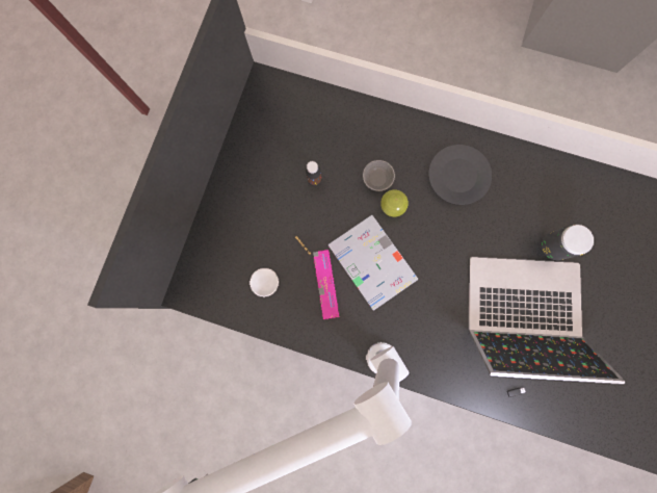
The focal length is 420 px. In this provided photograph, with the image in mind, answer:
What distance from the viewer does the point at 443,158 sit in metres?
1.278

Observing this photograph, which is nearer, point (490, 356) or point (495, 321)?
point (490, 356)

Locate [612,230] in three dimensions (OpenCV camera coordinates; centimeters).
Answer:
(84.7, -4.8, 124.3)

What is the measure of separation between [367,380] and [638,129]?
1.900 meters

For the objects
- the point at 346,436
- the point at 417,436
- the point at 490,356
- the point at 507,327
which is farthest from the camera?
the point at 417,436

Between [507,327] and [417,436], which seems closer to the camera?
[507,327]

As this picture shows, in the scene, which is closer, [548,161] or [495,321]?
[495,321]

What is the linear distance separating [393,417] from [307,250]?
67.3 cm

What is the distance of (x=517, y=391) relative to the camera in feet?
3.838

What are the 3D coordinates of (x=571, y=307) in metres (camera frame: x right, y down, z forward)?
(0.698, 0.175, 1.199)

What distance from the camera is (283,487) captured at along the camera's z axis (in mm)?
1941

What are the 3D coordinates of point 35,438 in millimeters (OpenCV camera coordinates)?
(-1411, 925, 2001)

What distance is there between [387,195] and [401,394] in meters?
1.174

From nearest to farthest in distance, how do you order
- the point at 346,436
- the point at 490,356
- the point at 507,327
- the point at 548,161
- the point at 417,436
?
the point at 346,436
the point at 490,356
the point at 507,327
the point at 548,161
the point at 417,436

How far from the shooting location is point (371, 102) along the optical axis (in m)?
1.323

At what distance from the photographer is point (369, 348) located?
3.919 feet

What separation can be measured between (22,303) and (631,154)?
263.8 centimetres

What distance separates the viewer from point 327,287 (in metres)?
1.196

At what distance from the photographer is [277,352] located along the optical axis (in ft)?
6.681

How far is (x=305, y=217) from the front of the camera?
127.1cm

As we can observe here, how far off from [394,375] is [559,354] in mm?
540

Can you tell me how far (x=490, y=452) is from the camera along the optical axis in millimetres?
1943

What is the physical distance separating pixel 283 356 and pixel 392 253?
1032 mm
